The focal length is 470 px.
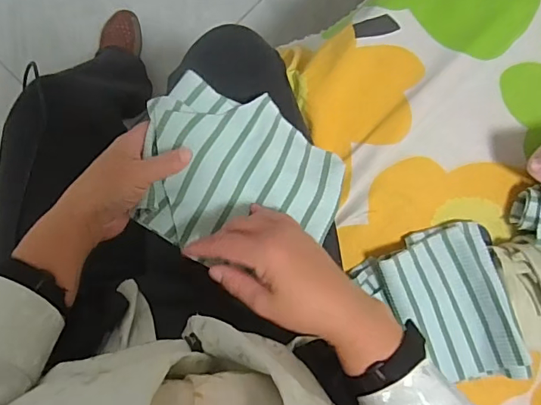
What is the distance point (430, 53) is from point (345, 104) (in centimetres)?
11.3

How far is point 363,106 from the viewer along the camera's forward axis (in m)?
0.57

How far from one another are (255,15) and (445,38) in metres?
0.58

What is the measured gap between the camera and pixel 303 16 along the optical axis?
106.1 cm

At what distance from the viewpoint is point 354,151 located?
0.57m

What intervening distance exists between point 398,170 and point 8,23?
88.5 cm

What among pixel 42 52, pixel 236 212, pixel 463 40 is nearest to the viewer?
pixel 236 212

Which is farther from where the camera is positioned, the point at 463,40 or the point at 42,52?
the point at 42,52

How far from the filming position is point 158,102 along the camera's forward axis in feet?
1.41

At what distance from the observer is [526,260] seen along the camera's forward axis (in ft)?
1.85

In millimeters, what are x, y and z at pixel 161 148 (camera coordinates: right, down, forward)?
(-100, -49, 420)

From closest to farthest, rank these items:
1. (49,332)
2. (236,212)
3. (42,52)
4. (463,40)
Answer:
(49,332), (236,212), (463,40), (42,52)

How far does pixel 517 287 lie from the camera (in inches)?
22.77

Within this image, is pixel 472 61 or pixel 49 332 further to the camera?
pixel 472 61

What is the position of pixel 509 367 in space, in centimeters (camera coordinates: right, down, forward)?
(27.1, 18.8, 57.1)

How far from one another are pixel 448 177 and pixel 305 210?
22.8 cm

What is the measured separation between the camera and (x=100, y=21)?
0.99 metres

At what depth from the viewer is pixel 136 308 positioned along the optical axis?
0.39m

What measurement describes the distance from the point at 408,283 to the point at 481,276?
0.09 meters

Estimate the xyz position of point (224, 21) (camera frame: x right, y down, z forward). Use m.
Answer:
(-0.104, -0.410, 1.035)

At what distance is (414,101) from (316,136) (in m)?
0.12

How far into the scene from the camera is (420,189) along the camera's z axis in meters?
0.59

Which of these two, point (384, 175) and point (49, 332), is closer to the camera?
point (49, 332)
